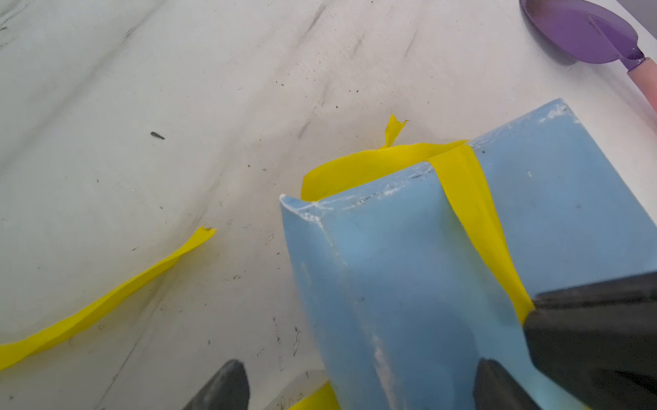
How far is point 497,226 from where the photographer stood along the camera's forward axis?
0.109 metres

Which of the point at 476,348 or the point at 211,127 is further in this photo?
the point at 211,127

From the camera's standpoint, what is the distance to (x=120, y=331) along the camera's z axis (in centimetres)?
16.2

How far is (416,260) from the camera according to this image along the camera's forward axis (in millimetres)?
105

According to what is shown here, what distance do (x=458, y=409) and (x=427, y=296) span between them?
0.030 metres

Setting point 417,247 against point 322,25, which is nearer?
point 417,247

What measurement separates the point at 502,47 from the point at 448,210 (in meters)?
0.221

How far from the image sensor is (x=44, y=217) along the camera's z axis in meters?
0.175

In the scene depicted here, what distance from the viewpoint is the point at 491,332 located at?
9.9cm

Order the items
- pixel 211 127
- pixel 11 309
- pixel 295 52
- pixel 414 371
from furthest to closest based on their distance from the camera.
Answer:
pixel 295 52, pixel 211 127, pixel 11 309, pixel 414 371

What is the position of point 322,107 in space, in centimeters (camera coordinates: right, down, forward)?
(-0.3, -6.0, 21.6)

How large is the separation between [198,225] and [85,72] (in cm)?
10.9

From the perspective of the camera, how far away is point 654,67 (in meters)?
0.232

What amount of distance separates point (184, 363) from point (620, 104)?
360 mm

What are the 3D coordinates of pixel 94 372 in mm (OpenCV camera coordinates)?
(-97, 66, 156)

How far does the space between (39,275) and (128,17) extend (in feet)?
0.489

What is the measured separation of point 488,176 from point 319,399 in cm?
11.7

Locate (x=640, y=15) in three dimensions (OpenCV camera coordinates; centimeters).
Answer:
(37.3, -21.3, 34.7)

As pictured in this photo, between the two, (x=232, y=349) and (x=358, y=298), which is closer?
(x=358, y=298)

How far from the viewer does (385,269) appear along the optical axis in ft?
0.339

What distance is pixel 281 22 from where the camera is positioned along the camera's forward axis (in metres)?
0.235

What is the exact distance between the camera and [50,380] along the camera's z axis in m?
0.154

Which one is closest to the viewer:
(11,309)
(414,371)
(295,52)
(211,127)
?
(414,371)
